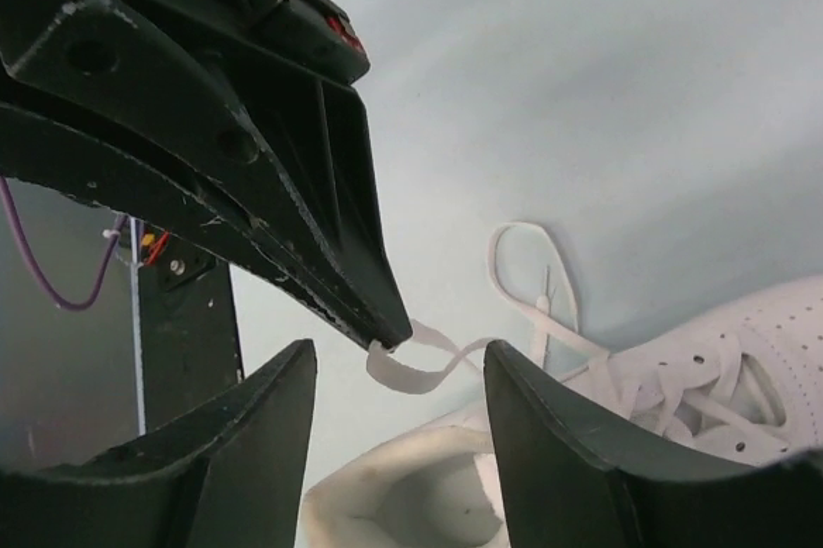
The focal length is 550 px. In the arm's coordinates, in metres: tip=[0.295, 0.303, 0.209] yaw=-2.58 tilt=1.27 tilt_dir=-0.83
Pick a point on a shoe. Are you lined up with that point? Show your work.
Shoe: pixel (407, 519)
Spot straight below the gripper: (573, 413)
Gap right in the image ~ -0.078 m
Gap up in the image ~ -0.053 m
Image right, in the arm's axes = (cos(yaw), sin(yaw)) = (cos(-2.58), sin(-2.58)) = (-0.846, -0.533)
Image up, in the arm's axes = (-sin(yaw), cos(yaw)) = (0.533, -0.846)
Move = gap right * image right + gap up * image up = -0.078 * (-0.846, -0.533) + (-0.053) * (0.533, -0.846) = (0.038, 0.086) m
Target = tip + move = (0.295, 0.303) + (0.038, 0.086) = (0.333, 0.389) m
Distance to move = sqrt(0.038**2 + 0.086**2) = 0.094 m
Lined up (within 0.02 m)? 0.094 >= 0.02, so no
